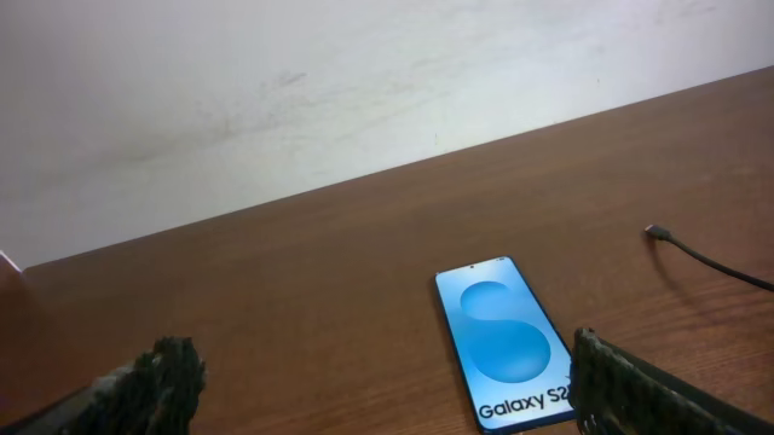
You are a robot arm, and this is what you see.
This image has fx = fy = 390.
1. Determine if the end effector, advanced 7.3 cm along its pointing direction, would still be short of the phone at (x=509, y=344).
Yes
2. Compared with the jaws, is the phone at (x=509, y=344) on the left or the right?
From what I can see, right.
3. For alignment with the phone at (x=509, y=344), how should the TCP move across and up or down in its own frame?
It's 8.9 cm right and 13.7 cm down in the gripper's frame.
